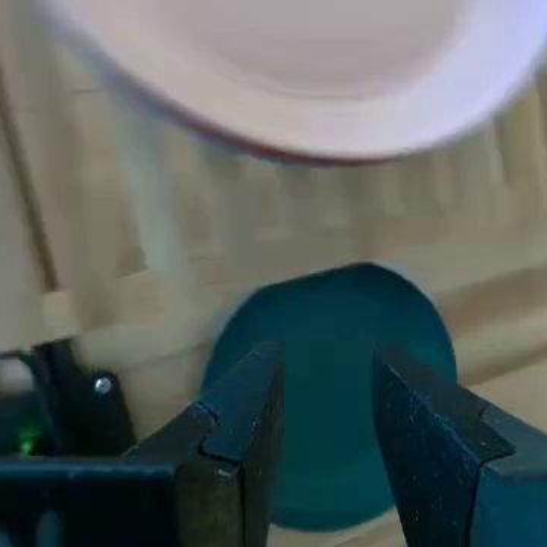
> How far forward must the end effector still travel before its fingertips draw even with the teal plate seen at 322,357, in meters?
Roughly 0.236 meters.
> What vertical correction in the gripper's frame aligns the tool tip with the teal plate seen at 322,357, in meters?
Down 0.130 meters.
